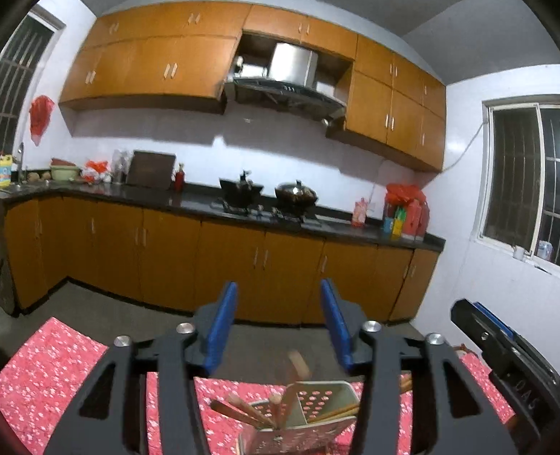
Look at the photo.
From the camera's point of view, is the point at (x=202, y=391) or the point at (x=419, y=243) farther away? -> the point at (x=419, y=243)
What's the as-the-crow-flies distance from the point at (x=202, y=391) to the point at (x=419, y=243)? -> 1.87 m
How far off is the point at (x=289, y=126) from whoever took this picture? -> 1.75 m
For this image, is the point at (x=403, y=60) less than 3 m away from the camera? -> yes
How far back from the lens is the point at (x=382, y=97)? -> 1.44 m
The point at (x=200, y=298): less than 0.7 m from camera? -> no
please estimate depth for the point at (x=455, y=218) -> 1.50 m
